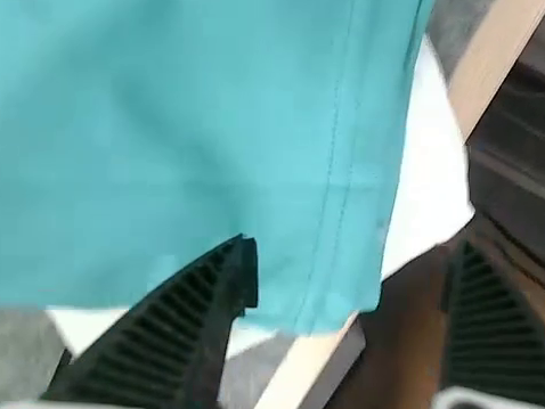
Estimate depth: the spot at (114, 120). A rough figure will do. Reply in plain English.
Seen from the camera, the spot at (114, 120) lies at a depth of 20 centimeters.
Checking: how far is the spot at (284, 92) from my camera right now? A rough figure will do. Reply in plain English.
The spot at (284, 92) appears at a camera distance of 19 centimeters.
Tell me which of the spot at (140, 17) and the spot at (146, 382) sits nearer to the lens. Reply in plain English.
In this photo, of the spot at (140, 17) and the spot at (146, 382), the one closer to the camera is the spot at (146, 382).
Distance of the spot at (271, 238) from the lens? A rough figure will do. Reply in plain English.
In this image, the depth of the spot at (271, 238) is roughly 21 centimeters.
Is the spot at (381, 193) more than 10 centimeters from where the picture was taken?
Yep
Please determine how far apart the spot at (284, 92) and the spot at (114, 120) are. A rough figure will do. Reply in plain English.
The actual distance between the spot at (284, 92) and the spot at (114, 120) is close to 6 centimeters.
